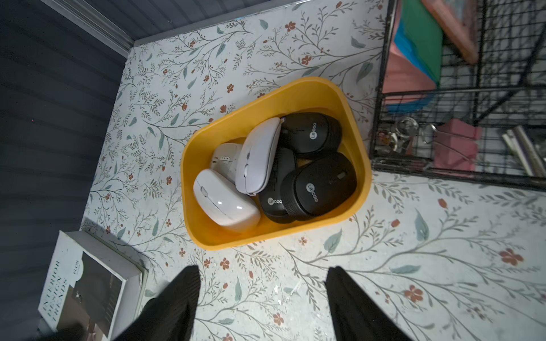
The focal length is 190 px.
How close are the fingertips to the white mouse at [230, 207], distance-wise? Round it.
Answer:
0.18 m
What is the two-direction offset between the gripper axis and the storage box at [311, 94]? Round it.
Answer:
right: 0.06 m / up: 0.06 m
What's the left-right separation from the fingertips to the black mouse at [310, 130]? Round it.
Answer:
right: 0.06 m
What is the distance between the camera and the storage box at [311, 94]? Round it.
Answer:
0.25 m
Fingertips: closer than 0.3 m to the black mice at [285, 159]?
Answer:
yes
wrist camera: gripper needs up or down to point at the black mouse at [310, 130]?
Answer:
up
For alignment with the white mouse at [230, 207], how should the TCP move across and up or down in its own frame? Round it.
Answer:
left: 0.05 m / down: 0.08 m
